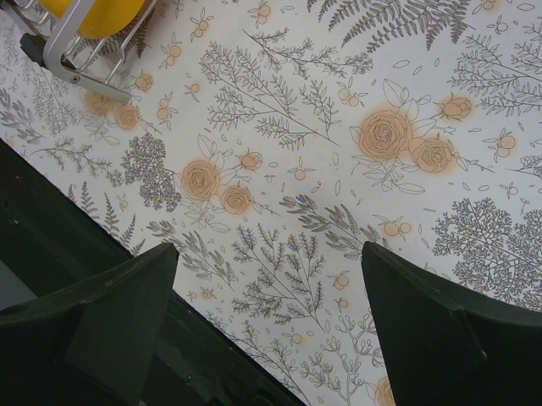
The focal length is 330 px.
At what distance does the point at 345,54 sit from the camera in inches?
10.87

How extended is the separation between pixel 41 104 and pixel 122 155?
125mm

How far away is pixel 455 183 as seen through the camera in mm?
258

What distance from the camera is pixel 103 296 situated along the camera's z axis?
0.279 ft

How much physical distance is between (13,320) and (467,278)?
28.5 cm

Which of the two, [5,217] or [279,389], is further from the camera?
[5,217]

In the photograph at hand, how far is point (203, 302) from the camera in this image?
0.325 meters

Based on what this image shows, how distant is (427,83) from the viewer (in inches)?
10.23

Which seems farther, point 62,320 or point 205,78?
point 205,78

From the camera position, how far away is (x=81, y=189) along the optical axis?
359mm

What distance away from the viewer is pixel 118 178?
1.134 feet

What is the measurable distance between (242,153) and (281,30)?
112 mm

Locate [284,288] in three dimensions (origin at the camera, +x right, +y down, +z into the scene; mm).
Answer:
(12, 74, 301)

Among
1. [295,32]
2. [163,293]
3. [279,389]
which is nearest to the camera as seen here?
[163,293]

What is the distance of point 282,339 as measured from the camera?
0.998 feet

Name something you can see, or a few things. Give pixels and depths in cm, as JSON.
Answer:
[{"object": "yellow-orange bowl", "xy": [92, 13], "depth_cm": 25.5}]

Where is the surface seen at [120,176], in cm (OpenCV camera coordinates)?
(-15.7, -3.2, 34.4)

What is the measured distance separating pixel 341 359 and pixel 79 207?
0.311 metres
